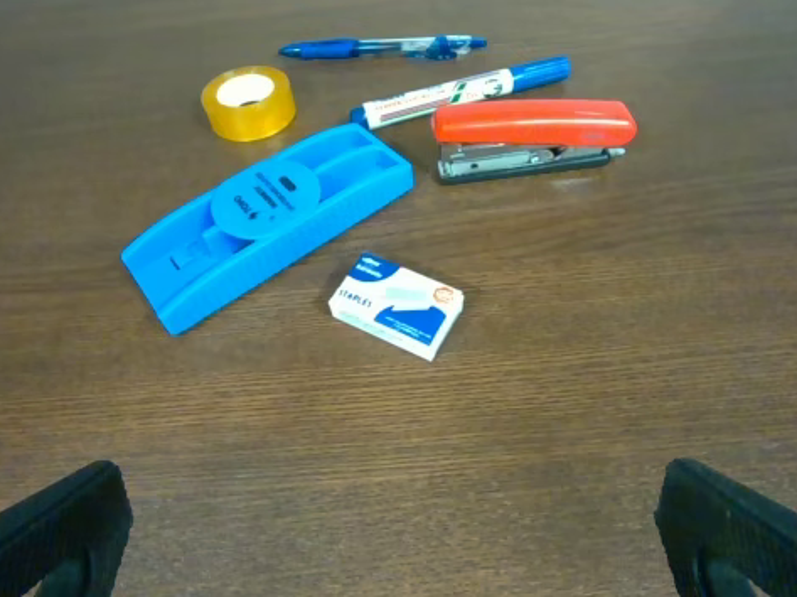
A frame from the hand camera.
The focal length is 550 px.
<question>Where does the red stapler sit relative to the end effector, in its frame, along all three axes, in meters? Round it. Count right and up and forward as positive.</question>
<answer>[+0.07, +0.02, +0.21]</answer>
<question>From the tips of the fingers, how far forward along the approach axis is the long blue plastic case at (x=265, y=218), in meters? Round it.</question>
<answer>0.18</answer>
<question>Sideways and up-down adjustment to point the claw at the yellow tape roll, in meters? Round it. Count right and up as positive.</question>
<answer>[-0.09, +0.03]</answer>
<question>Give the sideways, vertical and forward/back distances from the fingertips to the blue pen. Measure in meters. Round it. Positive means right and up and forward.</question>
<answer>[-0.01, +0.06, +0.34]</answer>
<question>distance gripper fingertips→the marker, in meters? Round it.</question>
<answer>0.28</answer>
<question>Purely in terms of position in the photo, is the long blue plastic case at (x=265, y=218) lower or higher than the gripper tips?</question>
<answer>Higher</answer>
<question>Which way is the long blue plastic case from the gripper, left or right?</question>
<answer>left</answer>
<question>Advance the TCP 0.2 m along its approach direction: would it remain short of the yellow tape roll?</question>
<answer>Yes</answer>
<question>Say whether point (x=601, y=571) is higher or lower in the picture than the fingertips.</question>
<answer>Lower</answer>
